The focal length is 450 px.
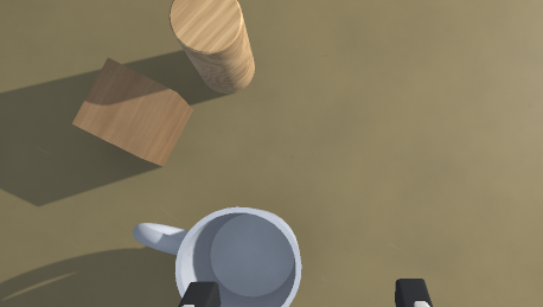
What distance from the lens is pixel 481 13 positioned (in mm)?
351

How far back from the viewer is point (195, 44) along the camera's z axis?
0.878 ft

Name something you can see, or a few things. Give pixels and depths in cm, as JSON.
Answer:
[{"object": "mug", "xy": [235, 262], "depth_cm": 33.0}, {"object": "block", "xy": [134, 113], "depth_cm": 30.3}, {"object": "cylinder", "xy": [213, 36], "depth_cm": 26.8}]

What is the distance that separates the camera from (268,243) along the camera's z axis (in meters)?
0.33

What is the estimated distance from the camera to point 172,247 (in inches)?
10.14

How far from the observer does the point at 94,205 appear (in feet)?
1.13
